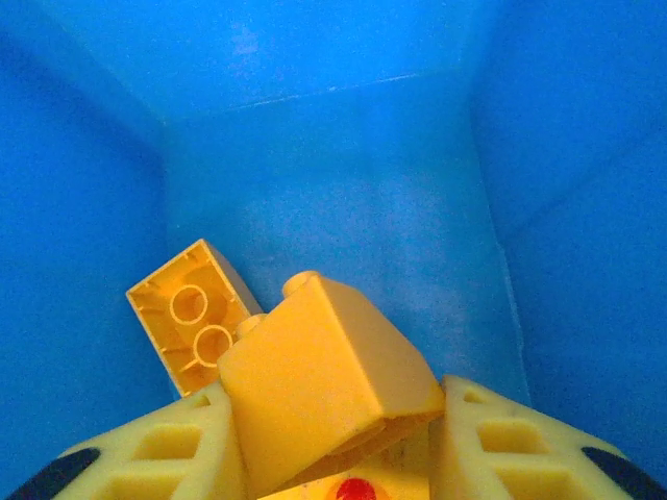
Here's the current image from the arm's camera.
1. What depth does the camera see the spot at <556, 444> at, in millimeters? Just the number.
63
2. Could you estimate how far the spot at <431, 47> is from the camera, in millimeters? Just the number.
145
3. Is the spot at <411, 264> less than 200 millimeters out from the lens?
yes
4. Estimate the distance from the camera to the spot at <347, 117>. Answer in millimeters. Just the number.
163
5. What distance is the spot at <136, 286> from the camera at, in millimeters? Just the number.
133
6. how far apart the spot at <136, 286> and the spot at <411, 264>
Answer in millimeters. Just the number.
95
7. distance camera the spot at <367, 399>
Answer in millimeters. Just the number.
68
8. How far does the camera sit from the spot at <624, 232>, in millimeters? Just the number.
82
